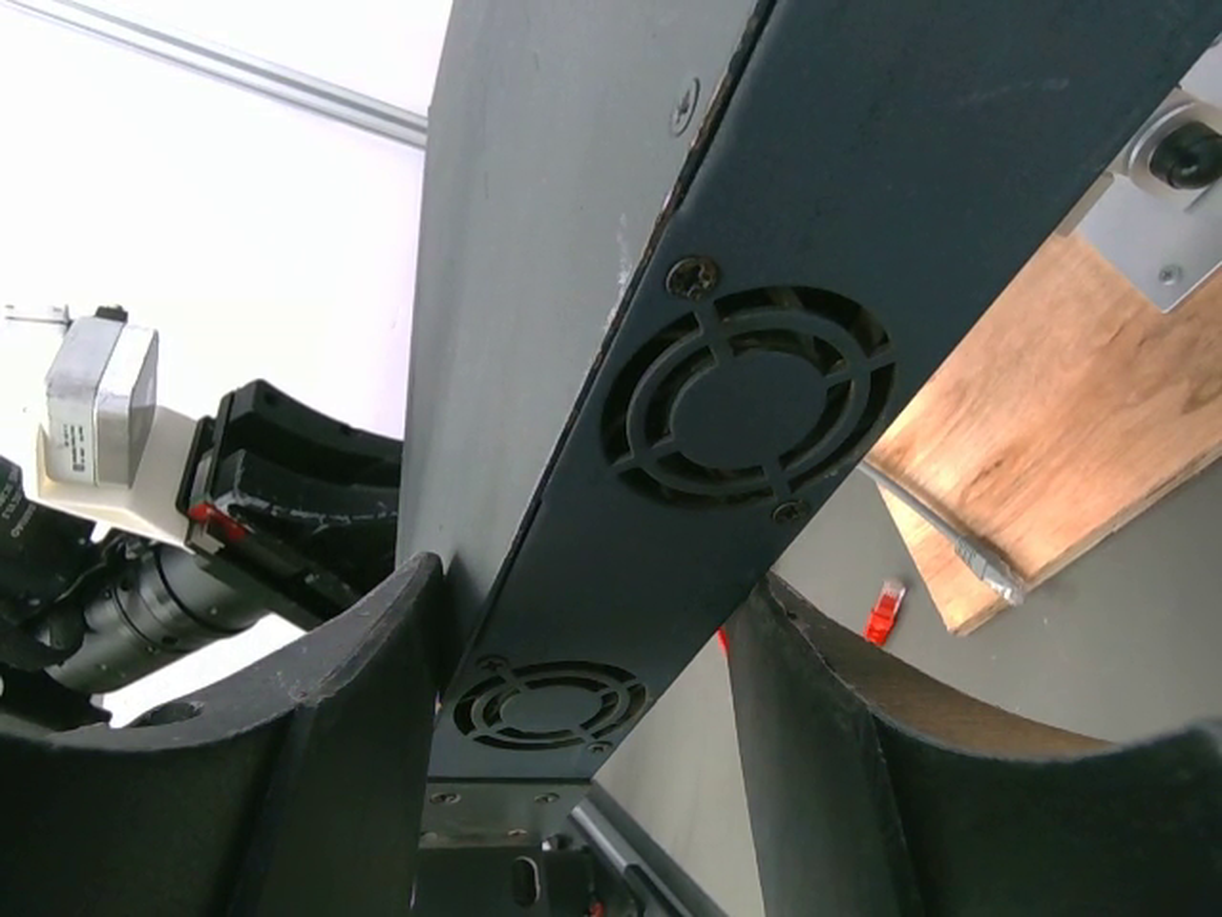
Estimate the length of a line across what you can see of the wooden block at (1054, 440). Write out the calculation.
Real size ≈ 13.1 cm
Edges: (976, 534), (1162, 313)
Size in pixels = √((1162 − 976)² + (534 − 313)²) = 289 px
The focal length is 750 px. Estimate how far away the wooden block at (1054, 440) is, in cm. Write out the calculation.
Depth = focal length × real size / size in pixels = 750 × 13.1 / 289 = 34.0 cm
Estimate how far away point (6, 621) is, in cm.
27.5
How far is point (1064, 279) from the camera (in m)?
0.369
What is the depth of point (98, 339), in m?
0.228
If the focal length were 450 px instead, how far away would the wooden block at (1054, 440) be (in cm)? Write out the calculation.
Depth = focal length × real size / size in pixels = 450 × 13.1 / 289 = 20.4 cm
